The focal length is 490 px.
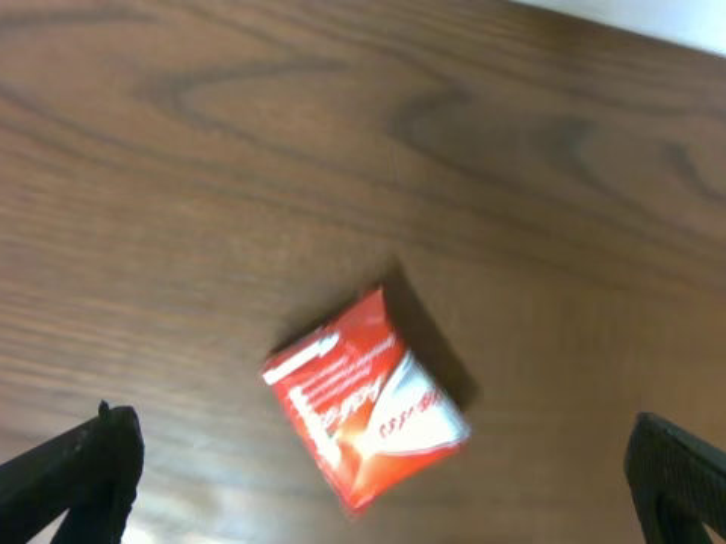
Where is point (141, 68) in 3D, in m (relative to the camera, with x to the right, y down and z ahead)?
(-0.122, -0.113, 0.274)

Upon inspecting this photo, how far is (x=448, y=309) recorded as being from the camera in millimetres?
273

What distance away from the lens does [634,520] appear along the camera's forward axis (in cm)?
26.8

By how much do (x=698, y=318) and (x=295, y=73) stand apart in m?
0.27

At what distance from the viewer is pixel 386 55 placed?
0.28 metres

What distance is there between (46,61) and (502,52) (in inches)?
10.11

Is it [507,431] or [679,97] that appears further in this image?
[679,97]

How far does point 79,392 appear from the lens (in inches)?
10.20

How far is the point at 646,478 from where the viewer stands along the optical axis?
0.09 meters

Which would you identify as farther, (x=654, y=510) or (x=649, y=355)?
(x=649, y=355)

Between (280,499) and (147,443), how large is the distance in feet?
0.25

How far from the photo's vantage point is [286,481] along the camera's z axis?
0.26 meters

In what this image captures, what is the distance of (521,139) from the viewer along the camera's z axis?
0.927ft

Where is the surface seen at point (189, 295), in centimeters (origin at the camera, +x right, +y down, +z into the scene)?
(-9.2, 1.2, 26.6)

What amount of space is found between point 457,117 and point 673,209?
0.463ft

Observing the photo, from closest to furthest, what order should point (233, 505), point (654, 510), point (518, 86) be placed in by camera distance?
point (654, 510) → point (233, 505) → point (518, 86)

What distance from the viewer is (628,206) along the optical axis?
28.3cm

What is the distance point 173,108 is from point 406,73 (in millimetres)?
132

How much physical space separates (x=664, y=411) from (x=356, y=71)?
26.4 centimetres

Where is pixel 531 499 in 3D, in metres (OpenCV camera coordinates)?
(0.093, 0.126, 0.266)

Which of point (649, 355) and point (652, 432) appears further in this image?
point (649, 355)

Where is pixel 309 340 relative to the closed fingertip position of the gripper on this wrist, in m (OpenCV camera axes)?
(-0.029, -0.002, 0.140)

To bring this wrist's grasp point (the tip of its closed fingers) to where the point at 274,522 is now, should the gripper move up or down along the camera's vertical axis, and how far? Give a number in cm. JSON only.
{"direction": "down", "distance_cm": 9.7}

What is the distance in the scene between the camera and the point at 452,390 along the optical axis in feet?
0.88

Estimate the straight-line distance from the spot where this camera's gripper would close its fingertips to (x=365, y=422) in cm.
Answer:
13.9

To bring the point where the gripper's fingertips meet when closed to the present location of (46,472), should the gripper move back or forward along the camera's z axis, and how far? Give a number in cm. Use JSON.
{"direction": "back", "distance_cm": 2.3}

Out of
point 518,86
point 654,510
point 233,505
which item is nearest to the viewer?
point 654,510
